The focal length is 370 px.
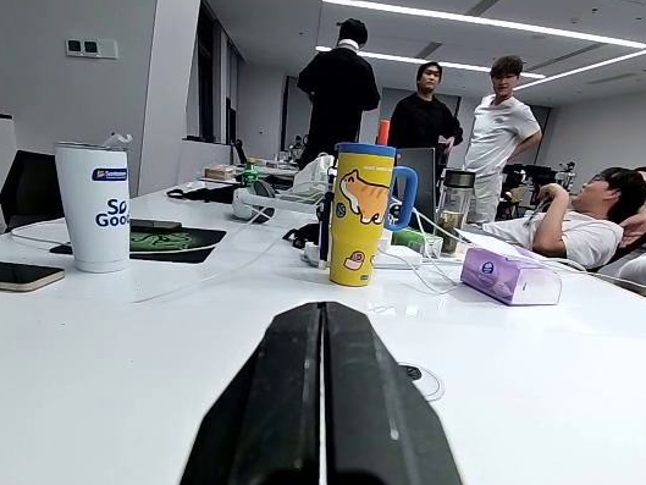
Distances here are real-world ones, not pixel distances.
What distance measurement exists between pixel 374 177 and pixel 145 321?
0.353m

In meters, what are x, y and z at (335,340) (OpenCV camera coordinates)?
(0.003, 0.020, 0.075)

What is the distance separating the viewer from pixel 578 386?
1.120 ft

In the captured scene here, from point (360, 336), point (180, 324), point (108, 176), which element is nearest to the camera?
point (360, 336)

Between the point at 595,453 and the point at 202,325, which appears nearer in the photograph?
the point at 595,453

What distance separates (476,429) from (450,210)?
643 millimetres

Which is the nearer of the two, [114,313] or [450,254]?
[114,313]

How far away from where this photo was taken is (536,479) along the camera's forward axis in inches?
8.72

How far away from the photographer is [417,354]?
37.3 centimetres

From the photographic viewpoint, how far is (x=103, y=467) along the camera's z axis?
199 mm

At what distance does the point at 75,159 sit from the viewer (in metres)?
0.483

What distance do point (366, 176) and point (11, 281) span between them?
468mm

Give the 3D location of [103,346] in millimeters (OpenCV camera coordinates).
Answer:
(-201, 95, 326)

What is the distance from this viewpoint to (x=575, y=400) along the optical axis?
0.318 metres

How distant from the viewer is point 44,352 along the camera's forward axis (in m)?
0.308

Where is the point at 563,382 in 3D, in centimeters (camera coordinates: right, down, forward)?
(23.2, 13.5, 34.7)

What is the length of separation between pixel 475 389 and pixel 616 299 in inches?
19.16

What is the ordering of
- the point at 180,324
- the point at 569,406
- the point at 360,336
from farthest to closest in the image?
the point at 180,324
the point at 569,406
the point at 360,336

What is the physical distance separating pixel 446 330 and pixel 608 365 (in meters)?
0.168

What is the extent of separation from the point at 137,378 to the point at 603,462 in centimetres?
35.1

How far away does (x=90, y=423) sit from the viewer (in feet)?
0.758

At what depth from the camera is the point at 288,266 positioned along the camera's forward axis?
0.648 metres

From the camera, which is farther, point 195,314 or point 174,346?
point 195,314
